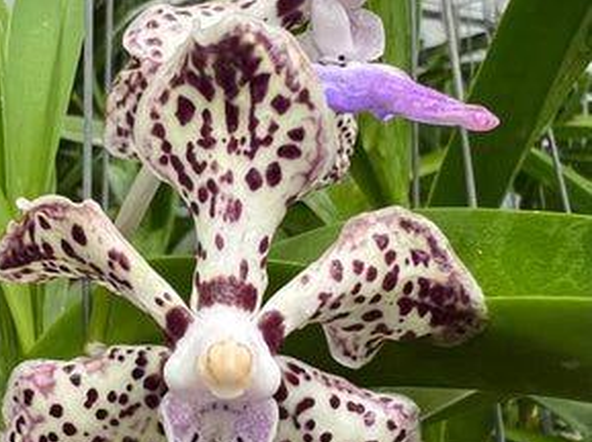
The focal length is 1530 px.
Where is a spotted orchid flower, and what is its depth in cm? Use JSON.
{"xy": [220, 359], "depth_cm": 13.5}
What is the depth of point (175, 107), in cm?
14.4
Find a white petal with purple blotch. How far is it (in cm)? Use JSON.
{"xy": [236, 146], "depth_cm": 14.5}
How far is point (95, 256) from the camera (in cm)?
14.4
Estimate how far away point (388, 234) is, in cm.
14.3
